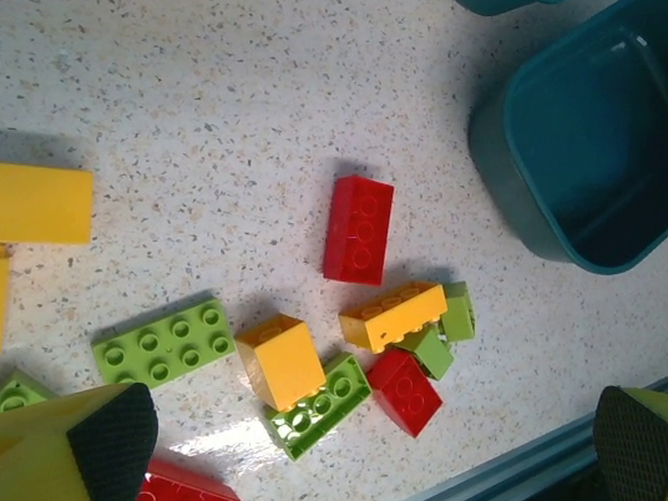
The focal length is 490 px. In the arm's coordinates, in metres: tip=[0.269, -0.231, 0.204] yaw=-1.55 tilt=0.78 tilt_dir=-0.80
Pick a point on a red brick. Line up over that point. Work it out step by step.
Red brick: at (359, 228)
Spot straight below the gripper: (157, 305)
Offset right in the picture ≈ 0.110 m
Offset up in the picture ≈ 0.042 m
Picture right, in the arm's axes = (cos(yaw), sin(yaw)) = (cos(-1.55), sin(-1.55)) = (0.021, -1.000)
Picture up, in the arm's axes = (-sin(yaw), cos(yaw)) = (1.000, 0.021)
Move = offset right · picture right + offset up · picture up = 0.110 · (0.021, -1.000) + 0.042 · (1.000, 0.021) = (0.044, -0.109) m
Target = tip + move = (0.269, -0.231) + (0.044, -0.109) = (0.313, -0.340) m
Length of the move = √(0.044² + (-0.109)²) = 0.118 m
Lined up to begin with (within 0.02 m)? 0.118 ≥ 0.02, so no
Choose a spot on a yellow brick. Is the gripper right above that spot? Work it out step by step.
Yellow brick: at (393, 314)
Spot straight below the gripper: (157, 305)
Offset right in the picture ≈ 0.129 m
Offset up in the picture ≈ -0.011 m
Picture right, in the arm's axes = (cos(yaw), sin(yaw)) = (cos(-1.55), sin(-1.55)) = (0.021, -1.000)
Picture up, in the arm's axes = (-sin(yaw), cos(yaw)) = (1.000, 0.021)
Move = offset right · picture right + offset up · picture up = 0.129 · (0.021, -1.000) + (-0.011) · (1.000, 0.021) = (-0.008, -0.129) m
Target = tip + move = (0.269, -0.231) + (-0.008, -0.129) = (0.261, -0.360) m
Length of the move = √((-0.008)² + (-0.129)²) = 0.129 m
Lined up (within 0.02 m)? 0.129 ≥ 0.02, so no
